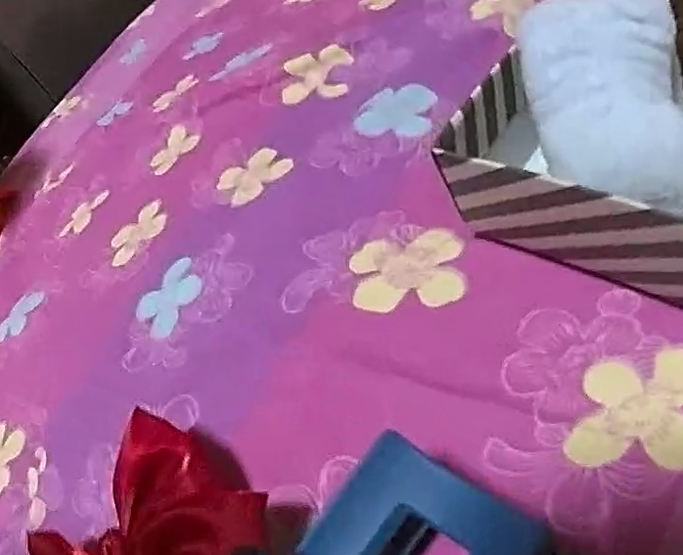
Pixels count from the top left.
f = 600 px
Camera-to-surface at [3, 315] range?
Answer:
The distance from the camera to the surface at [3, 315] comes out to 34.2 cm.
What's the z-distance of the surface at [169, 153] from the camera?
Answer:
Measured from the camera, the surface at [169, 153] is 34.6 cm away.
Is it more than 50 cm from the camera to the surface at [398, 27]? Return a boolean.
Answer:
False
